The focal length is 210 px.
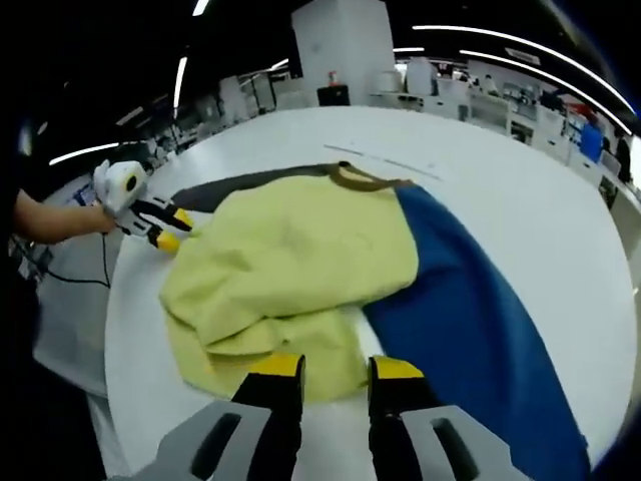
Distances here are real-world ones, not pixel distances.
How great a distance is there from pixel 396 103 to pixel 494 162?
8.151ft

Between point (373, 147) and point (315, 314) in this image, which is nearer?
point (315, 314)

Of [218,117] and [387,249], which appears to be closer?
[387,249]

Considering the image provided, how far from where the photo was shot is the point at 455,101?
1.363 meters

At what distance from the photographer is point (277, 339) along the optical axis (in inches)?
5.73

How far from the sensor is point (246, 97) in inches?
155.89

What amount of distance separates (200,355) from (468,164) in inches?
18.77

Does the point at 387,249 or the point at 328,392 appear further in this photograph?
the point at 387,249

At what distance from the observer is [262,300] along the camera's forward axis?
161 mm

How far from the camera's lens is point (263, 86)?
3820mm

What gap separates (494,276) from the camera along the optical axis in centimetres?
14.4

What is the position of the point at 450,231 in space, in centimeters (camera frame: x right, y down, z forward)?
(11.6, -2.6, 18.6)

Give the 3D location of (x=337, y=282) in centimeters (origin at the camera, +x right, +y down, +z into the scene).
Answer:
(0.4, 1.9, 17.1)

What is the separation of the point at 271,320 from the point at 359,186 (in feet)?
0.652

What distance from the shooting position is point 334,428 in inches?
3.90

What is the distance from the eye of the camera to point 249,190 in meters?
0.309

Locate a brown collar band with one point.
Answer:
(352, 180)

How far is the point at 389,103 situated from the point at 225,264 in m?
2.834

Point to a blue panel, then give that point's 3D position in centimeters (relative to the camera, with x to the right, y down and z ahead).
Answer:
(470,310), at (10.4, 3.9, 13.3)
